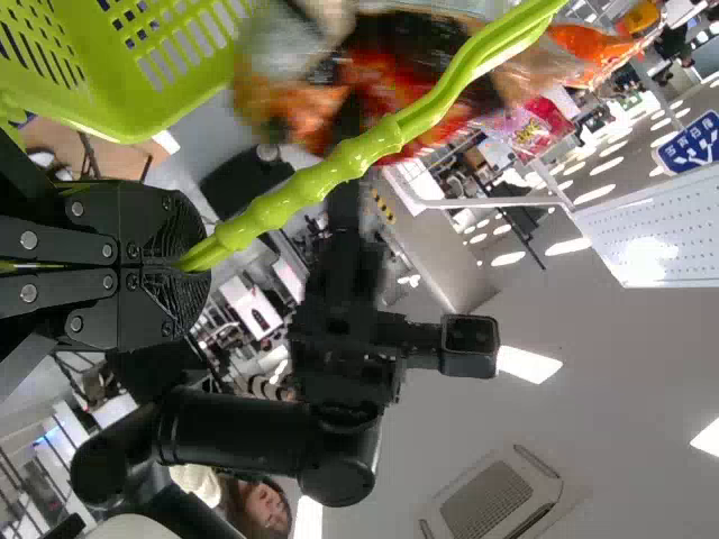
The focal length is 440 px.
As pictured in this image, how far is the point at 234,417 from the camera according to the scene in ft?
1.45

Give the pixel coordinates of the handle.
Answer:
[296,202]

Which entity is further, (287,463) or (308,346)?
(287,463)

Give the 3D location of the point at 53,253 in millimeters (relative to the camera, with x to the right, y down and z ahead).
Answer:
(-88, -3, 125)

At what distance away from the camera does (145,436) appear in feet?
1.45

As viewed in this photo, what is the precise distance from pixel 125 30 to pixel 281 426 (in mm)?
374

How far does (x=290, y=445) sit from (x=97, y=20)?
399 mm

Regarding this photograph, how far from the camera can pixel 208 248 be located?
183mm

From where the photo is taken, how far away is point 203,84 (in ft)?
1.28

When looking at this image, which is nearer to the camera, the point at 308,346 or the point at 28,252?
the point at 28,252

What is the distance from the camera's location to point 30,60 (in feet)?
0.91

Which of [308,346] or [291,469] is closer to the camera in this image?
[308,346]

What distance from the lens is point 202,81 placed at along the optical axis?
0.39 meters

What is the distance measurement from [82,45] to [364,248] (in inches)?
10.75

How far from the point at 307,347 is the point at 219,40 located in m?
0.30

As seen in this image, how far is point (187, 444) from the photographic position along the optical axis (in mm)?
439

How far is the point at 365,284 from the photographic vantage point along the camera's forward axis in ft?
1.06

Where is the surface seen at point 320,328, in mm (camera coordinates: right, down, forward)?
(-28, 46, 324)
